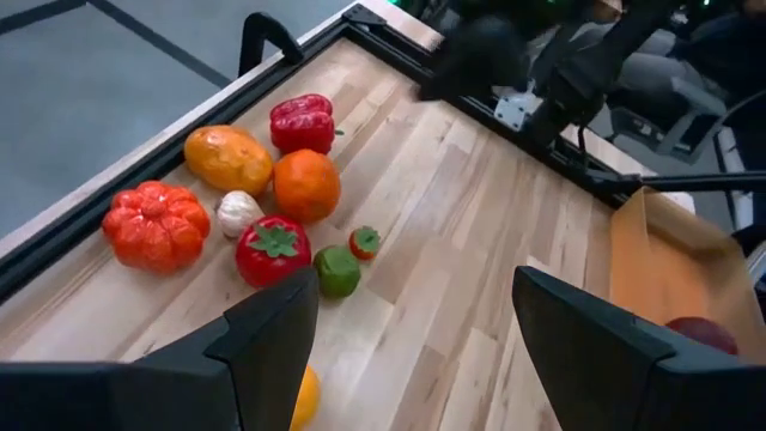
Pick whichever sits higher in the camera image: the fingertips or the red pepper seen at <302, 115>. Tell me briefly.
The red pepper seen at <302, 115> is higher in the camera image.
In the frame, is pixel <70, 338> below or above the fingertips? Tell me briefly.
In the frame, pixel <70, 338> is below the fingertips.
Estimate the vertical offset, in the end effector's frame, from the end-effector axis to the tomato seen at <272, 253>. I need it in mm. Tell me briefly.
You'd move 84mm down.
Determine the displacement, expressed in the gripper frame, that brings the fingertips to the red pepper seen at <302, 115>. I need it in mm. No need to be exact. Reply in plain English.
To get to the red pepper seen at <302, 115>: 104mm to the left, 16mm up and 350mm forward.
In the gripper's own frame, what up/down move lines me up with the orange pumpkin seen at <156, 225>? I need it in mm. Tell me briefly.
It's 57mm down.
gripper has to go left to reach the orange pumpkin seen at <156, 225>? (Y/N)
Y
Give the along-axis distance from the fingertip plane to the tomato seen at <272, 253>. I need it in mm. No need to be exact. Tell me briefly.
202mm in the pointing direction.
